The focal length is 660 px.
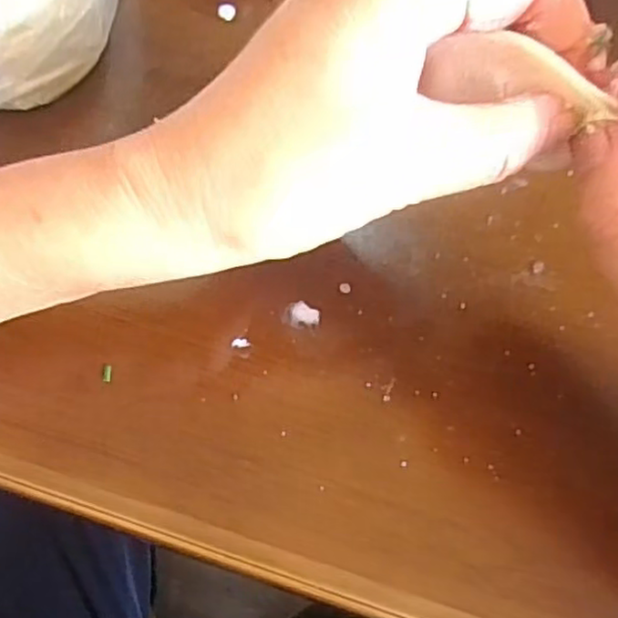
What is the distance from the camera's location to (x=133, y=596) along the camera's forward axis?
1.670 ft

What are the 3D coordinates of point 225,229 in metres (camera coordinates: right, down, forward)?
(-0.024, -0.019, 0.179)

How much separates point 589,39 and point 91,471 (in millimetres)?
202

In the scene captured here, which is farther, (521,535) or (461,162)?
(521,535)

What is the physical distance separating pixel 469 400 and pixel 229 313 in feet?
0.330

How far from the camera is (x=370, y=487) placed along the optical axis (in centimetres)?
25.3

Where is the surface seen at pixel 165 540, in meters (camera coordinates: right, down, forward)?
(-0.054, 0.087, 0.231)

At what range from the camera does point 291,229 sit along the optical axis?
0.190m

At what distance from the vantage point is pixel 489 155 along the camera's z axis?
0.197 meters

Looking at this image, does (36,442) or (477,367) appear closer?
(36,442)

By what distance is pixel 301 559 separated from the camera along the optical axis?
0.237 meters

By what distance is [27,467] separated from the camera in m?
0.231

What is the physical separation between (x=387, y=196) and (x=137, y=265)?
7.2cm

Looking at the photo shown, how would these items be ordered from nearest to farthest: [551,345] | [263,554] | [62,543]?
[263,554]
[551,345]
[62,543]

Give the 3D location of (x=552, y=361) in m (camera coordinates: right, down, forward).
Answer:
(0.092, 0.024, 0.286)

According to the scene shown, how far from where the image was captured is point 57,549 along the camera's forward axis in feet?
1.468

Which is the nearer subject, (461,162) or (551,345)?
(461,162)

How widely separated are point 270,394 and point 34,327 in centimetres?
9.9

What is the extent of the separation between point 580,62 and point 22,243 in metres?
0.159

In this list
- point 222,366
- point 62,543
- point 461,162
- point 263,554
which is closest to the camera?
point 461,162

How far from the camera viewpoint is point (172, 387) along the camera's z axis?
0.252 metres

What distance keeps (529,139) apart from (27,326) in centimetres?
18.5

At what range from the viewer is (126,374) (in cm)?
25.2
